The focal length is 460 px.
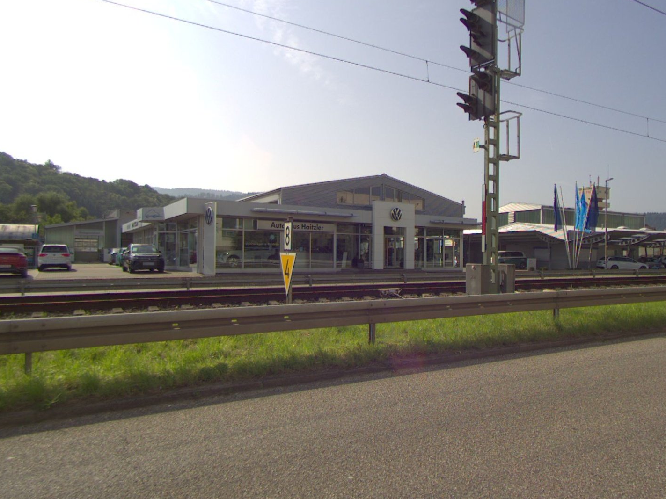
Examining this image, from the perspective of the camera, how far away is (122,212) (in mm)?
56542

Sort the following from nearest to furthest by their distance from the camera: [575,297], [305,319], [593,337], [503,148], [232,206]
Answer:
[305,319] < [593,337] < [575,297] < [503,148] < [232,206]

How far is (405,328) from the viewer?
7216 mm

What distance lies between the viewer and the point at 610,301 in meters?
10.1

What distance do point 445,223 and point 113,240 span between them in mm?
40744

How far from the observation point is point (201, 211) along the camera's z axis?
26.2 metres

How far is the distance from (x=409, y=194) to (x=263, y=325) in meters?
31.6

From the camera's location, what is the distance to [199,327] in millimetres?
5190

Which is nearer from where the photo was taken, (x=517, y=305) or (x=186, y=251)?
(x=517, y=305)

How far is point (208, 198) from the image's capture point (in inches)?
1012

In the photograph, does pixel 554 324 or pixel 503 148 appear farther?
pixel 503 148

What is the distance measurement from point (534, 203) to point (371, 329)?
63.3 meters

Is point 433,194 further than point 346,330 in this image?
Yes

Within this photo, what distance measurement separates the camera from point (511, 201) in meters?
66.8

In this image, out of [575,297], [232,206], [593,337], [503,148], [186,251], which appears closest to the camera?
[593,337]

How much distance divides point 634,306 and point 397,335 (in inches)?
231

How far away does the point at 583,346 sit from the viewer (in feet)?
22.9

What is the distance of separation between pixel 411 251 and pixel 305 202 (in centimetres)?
879

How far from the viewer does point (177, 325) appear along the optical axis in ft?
16.7

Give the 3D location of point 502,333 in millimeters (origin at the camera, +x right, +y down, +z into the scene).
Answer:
(2595, 1236, 6973)

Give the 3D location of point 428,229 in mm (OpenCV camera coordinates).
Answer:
(8432, -1657, 40586)

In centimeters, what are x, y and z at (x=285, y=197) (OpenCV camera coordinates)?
(-300, -318, 2925)

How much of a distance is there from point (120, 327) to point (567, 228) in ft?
160
